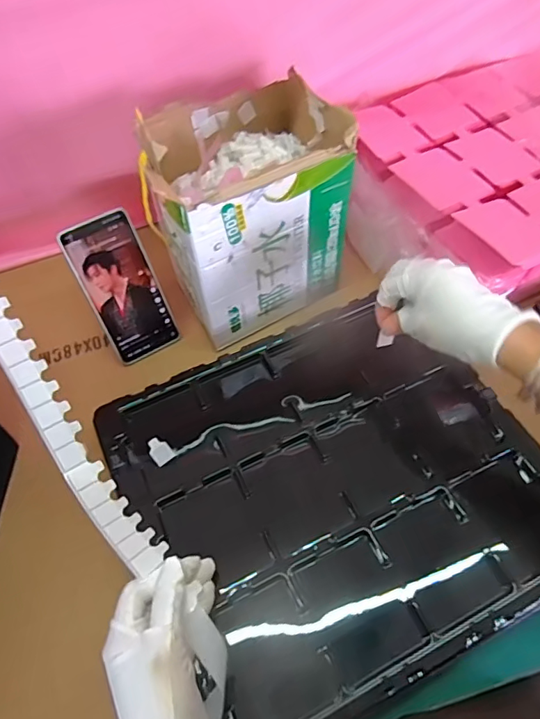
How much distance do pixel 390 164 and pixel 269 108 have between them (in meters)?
0.155

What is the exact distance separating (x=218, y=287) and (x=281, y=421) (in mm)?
152

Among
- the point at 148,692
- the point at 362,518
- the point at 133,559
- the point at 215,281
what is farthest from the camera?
the point at 215,281

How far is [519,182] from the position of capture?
0.562 m

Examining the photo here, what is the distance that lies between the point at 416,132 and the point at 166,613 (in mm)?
583

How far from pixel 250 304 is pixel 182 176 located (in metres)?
0.154

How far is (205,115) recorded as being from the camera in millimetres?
529

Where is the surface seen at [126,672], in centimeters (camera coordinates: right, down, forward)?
(-9.5, 20.7, 33.3)

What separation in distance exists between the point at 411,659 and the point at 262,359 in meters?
0.304

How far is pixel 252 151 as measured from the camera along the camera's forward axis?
54.9 centimetres

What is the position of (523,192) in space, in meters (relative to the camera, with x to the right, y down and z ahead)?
(0.279, -0.184, 0.555)

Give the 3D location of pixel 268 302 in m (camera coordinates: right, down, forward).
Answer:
(-0.001, -0.067, 0.595)

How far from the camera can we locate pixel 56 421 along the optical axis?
43.6 cm

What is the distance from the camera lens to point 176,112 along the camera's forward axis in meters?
0.512

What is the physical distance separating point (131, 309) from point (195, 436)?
0.175 meters

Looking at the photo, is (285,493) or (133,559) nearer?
(133,559)

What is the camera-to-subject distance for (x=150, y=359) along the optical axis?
59.6 centimetres

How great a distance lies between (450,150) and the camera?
0.593 meters

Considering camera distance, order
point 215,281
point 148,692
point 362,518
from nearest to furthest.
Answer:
point 148,692, point 362,518, point 215,281

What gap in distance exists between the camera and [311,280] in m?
0.607

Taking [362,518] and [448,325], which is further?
[362,518]

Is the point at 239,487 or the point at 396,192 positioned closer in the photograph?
the point at 239,487

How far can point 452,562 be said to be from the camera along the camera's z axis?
434 millimetres
